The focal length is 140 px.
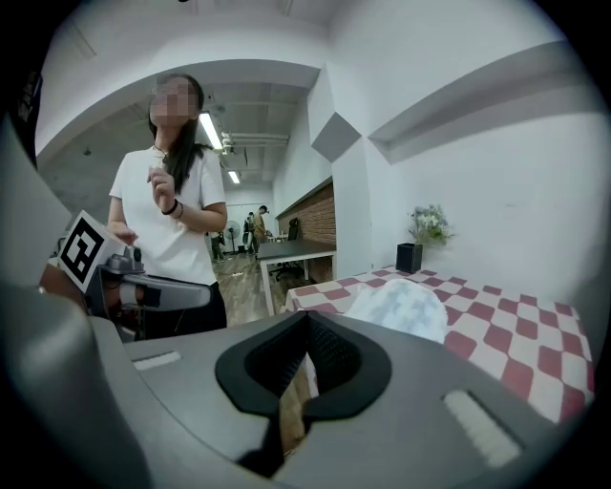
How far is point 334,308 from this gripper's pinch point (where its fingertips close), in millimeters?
314

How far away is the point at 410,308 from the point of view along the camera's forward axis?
193 millimetres

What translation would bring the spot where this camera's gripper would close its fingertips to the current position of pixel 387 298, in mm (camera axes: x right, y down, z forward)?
(152, 51, 124)

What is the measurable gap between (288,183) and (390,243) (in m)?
2.547

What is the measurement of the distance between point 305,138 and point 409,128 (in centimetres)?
151.3

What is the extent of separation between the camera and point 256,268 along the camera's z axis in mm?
3471

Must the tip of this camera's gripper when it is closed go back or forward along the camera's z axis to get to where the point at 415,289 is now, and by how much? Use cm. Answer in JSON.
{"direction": "forward", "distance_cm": 11.5}

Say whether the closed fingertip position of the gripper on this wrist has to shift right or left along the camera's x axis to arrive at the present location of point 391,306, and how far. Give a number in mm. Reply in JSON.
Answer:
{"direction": "right", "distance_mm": 151}

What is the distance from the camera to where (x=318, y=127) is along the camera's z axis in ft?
2.751

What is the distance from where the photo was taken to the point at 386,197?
73.6 cm

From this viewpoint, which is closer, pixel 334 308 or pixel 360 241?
pixel 334 308

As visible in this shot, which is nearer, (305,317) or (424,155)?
(305,317)

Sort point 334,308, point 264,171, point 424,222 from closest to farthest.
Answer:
point 334,308 < point 424,222 < point 264,171

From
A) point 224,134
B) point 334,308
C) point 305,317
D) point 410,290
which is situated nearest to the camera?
point 305,317

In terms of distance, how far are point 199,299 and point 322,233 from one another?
5.839 ft

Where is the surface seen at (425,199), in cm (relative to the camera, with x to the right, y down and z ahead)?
(57.5, -20.3, 56.9)

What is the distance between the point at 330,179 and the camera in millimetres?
1301

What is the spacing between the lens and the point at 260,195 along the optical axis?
200.10 inches

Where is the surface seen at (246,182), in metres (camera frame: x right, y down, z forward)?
(-2.251, -2.172, 4.947)

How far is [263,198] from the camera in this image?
5119mm

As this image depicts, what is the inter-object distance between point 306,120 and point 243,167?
310.2cm

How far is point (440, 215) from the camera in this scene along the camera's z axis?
0.472 meters

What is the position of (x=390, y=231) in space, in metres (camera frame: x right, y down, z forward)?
(0.487, -0.054, 0.765)

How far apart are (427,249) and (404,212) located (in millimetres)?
238

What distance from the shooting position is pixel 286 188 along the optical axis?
10.232ft

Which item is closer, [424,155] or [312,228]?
[424,155]

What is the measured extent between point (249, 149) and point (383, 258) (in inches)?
157.76
